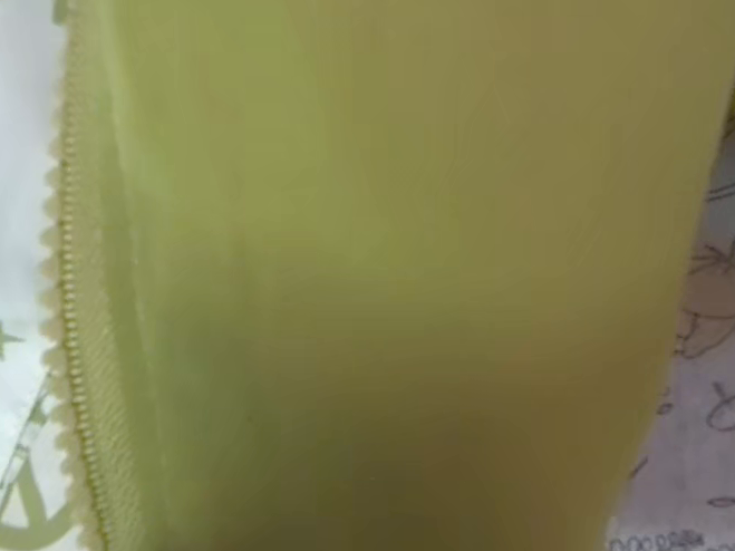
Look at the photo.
(1) how far away is the point at (34, 19) from the camera in this shot
In centimeters, please.
Solution: 11.2 centimeters
(2) How far are the point at (66, 348) and the point at (147, 537) from each other? In centimeters, please.
Solution: 3.0 centimeters
(3) If I drew a straight line from the point at (95, 350) to the point at (713, 191), how long would it be? In centimeters, please.
Solution: 11.0 centimeters
(4) Need to know if the point at (147, 537) is further from the camera than the point at (728, 267). Return a boolean.
Solution: false
(5) Quick one: depth of the point at (95, 350)? In centimeters, please.
Solution: 10.7 centimeters
(6) depth from camera for the point at (713, 191)
In centimeters, please.
Solution: 13.9 centimeters
(7) how far away is the point at (81, 68) from the camera in this shot
In centimeters, please.
Solution: 10.3 centimeters
(8) depth of the point at (66, 348)
In centimeters, please.
Solution: 11.5 centimeters
